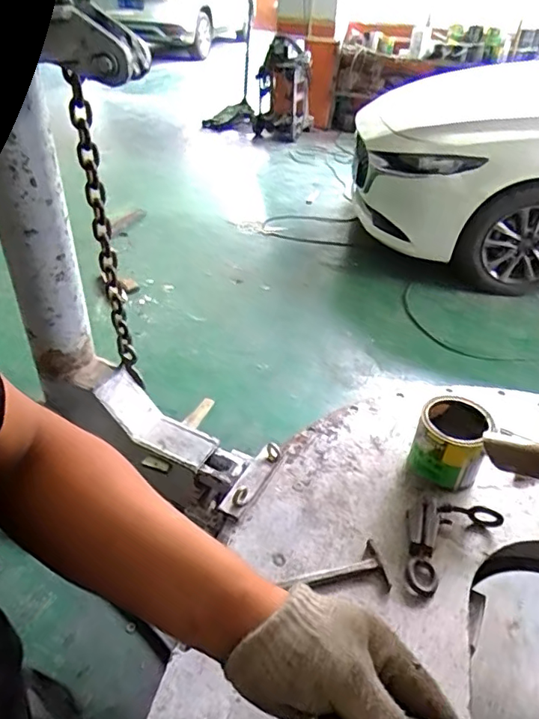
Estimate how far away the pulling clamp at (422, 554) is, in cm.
106.5
